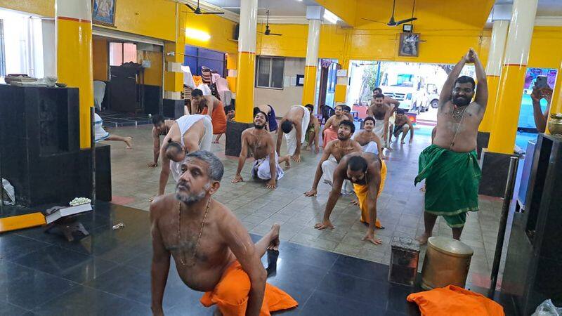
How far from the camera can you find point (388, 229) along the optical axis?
483 cm

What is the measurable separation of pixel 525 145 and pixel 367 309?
41.7 feet

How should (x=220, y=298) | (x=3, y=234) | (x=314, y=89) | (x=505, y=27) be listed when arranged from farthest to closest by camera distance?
(x=314, y=89), (x=505, y=27), (x=3, y=234), (x=220, y=298)

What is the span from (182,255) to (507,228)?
4295 mm

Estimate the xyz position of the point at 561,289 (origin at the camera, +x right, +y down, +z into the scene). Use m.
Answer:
(1.82, 0.85, 2.61)

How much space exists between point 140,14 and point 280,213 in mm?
8738

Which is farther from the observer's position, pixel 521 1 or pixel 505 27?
pixel 505 27

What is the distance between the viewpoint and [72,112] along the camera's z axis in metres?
4.72

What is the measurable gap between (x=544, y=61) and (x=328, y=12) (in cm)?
708

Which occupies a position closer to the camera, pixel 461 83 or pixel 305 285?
pixel 305 285

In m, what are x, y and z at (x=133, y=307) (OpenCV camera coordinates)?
(-1.03, 1.04, 2.81)

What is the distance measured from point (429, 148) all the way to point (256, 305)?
2.77m

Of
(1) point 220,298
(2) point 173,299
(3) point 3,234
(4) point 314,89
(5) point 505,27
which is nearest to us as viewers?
(1) point 220,298

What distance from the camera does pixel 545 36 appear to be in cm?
1263

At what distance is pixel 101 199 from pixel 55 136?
936mm

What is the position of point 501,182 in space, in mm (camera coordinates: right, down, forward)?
(3545, 389, 6461)

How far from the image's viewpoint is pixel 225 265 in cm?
241

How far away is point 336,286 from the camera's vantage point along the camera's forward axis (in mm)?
3324

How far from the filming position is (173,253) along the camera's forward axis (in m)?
2.36

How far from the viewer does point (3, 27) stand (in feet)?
28.5

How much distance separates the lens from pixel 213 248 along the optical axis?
229cm

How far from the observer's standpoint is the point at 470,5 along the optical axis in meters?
13.2

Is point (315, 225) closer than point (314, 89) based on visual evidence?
Yes
